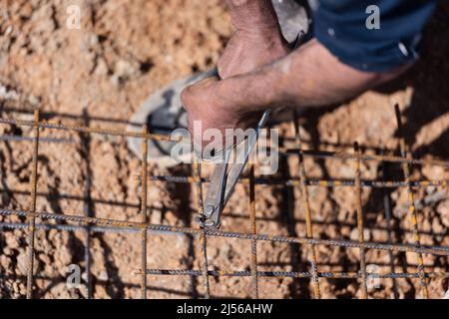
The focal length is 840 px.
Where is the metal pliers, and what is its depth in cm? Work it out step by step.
Location: (230, 169)
Edges: (203, 225), (302, 32)
Apparent size = √((302 - 203)² + (225 - 32)²) = 217 px
Real size ≈ 26.0 cm
Depth = focal length × real size / apparent size = 840 × 26.0 / 217 = 100.6 cm
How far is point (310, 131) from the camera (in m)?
1.223
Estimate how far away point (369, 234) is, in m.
1.213
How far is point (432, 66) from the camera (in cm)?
126.4
